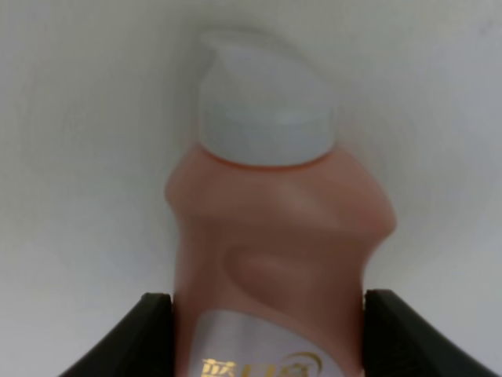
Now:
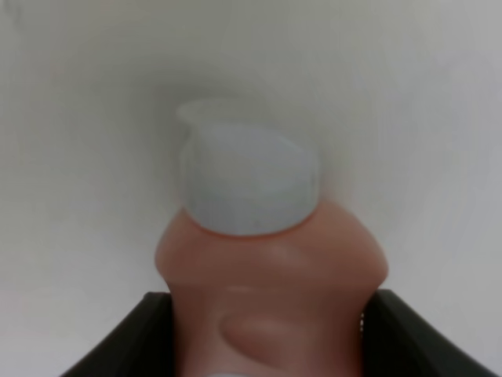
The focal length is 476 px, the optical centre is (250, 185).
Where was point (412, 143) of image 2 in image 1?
[487, 69]
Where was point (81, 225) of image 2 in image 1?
[69, 95]
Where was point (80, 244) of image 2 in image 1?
[64, 120]
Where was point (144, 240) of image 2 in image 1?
[144, 132]
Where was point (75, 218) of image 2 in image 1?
[64, 84]
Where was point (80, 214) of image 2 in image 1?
[71, 79]
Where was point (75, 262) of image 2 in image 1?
[53, 143]
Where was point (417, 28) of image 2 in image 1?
out of view
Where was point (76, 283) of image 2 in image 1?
[50, 170]
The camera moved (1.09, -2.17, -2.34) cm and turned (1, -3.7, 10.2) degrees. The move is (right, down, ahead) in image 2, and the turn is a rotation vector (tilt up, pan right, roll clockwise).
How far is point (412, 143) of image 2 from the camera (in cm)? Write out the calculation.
Same point in image 1: (487, 69)
Lens distortion: small
Corrected for the turn = (487, 69) rotated by (-1, 3.7, -10.2) degrees = (501, 30)
Shift in y = 30 − 143 = -113 px
Pixels from centre = 30 − 185 = -155 px
Depth = (focal length × move down − pixels from centre × move ahead) ÷ shift = (476 × (-2.17) − (-155) × (-2.34)) ÷ (-113) = (-1032.92 − 362.7) ÷ (-113) = -1395.62 ÷ (-113) = 12.4 cm
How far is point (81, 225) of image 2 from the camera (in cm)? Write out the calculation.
Same point in image 1: (69, 95)
Lens distortion: small
Corrected for the turn = (69, 95) rotated by (-1, 3.7, -10.2) degrees = (92, 135)
Shift in y = 135 − 225 = -90 px
Pixels from centre = 135 − 185 = -50 px
Depth = (focal length × move down − pixels from centre × move ahead) ÷ shift = (476 × (-2.17) − (-50) × (-2.34)) ÷ (-90) = (-1032.92 − 117) ÷ (-90) = -1149.92 ÷ (-90) = 12.8 cm
